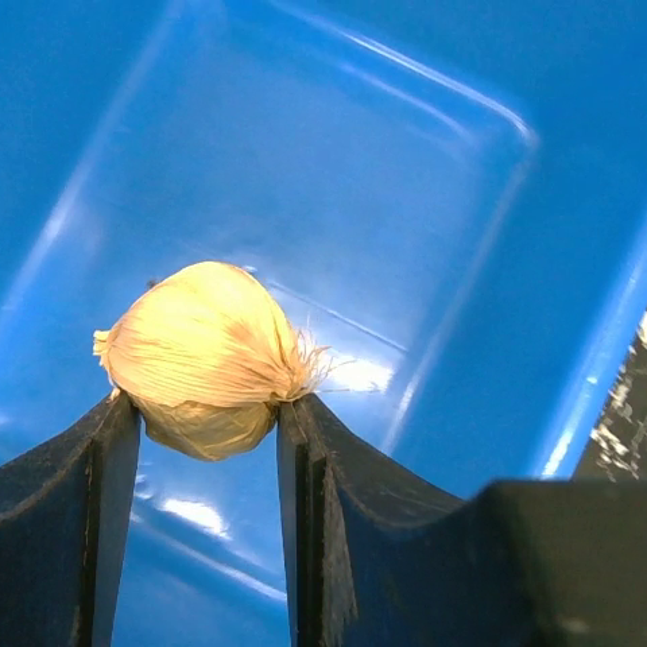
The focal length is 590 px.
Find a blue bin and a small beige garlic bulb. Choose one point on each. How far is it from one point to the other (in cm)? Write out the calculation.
Blue bin: pixel (437, 155), depth: about 35.3 cm
Small beige garlic bulb: pixel (204, 353), depth: about 13.0 cm
Offset in the image plane: about 16.9 cm
Depth offset = 35.3 - 13.0 = 22.3 cm
Total distance = sqrt(offset in the image plane^2 + depth offset^2) = sqrt(16.9^2 + 22.3^2) = 28.0 cm
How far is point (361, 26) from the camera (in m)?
0.36
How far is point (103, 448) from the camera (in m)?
0.10
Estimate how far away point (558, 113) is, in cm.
33.0
